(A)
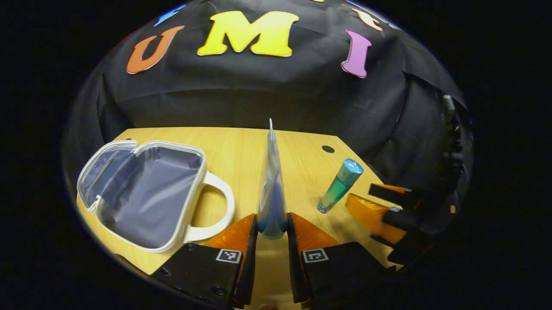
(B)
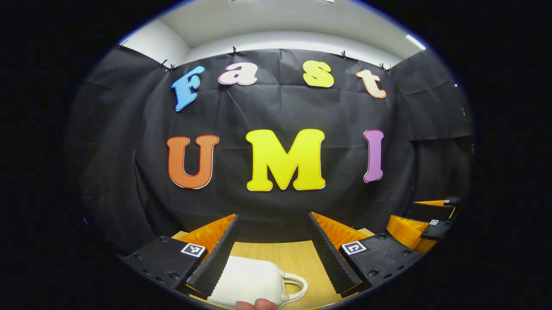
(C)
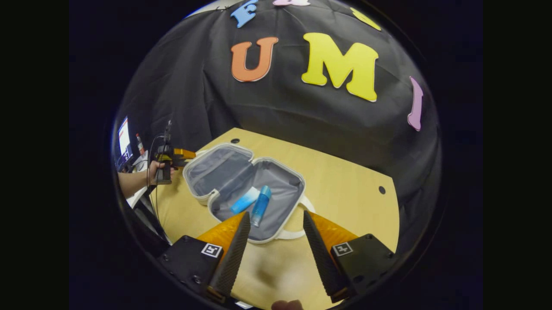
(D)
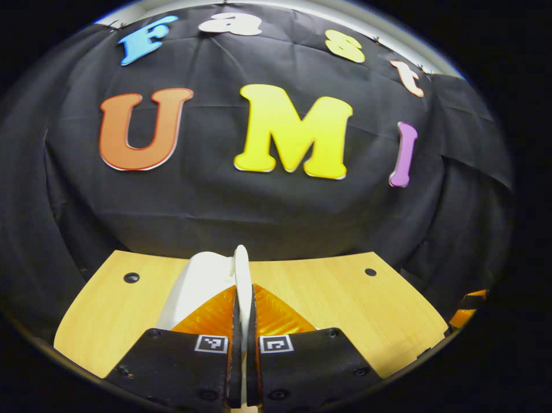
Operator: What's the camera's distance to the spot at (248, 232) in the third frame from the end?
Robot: 54 cm
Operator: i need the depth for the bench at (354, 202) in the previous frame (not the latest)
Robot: 47 cm
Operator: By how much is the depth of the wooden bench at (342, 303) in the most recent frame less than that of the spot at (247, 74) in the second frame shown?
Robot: 15 cm
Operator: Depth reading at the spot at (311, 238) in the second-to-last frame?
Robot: 11 cm
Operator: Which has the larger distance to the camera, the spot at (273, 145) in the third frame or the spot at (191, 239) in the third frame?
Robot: the spot at (273, 145) in the third frame
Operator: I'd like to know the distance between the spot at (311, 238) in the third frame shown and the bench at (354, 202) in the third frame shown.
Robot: 46 cm
